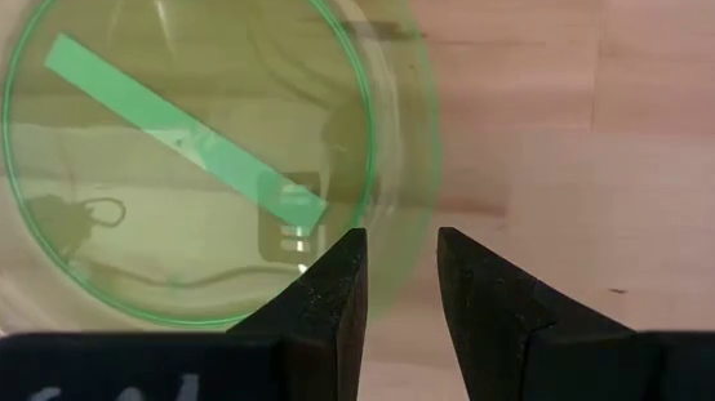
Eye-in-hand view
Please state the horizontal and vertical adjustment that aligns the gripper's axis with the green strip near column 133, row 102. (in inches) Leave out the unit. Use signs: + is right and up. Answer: [-3.4, +1.2]
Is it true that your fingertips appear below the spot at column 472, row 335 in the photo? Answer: no
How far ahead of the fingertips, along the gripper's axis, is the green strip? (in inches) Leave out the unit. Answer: 1.4
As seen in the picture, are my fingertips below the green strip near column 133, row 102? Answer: yes
